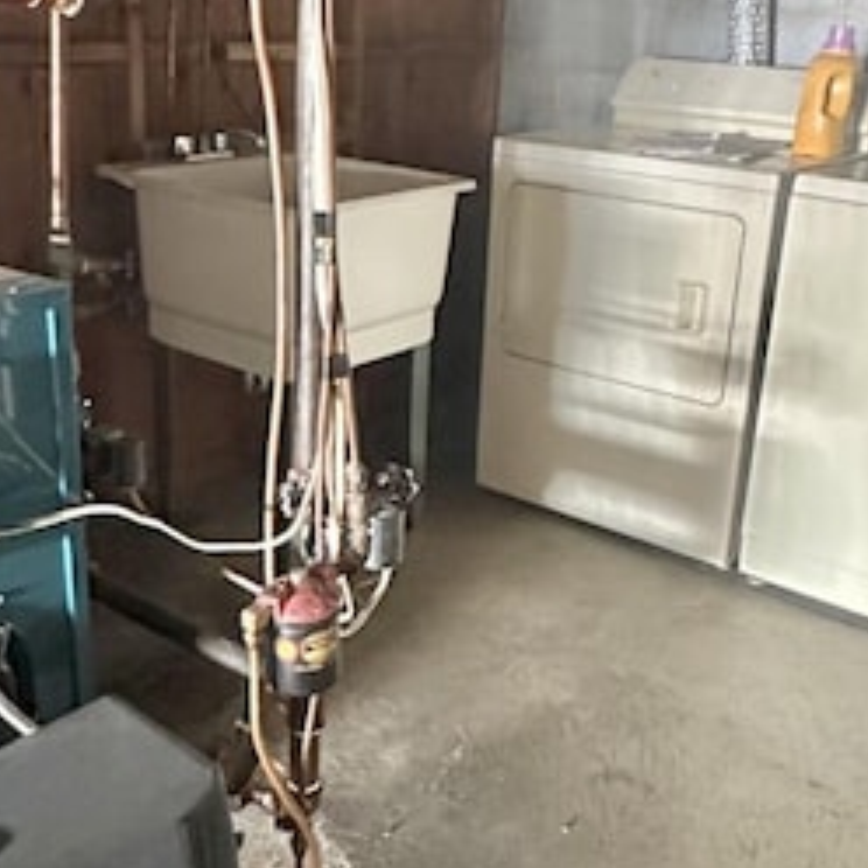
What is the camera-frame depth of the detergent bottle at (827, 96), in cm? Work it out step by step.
Edges: (841, 26), (817, 166)
True size across the line of sight ≈ 32.0 cm
Size in pixels = √((841 − 817)² + (166 − 26)²) = 142 px
Focal length ≈ 1220 px
Depth = focal length × true size ÷ size in pixels = 1220 × 32.0 ÷ 142 = 274.9 cm
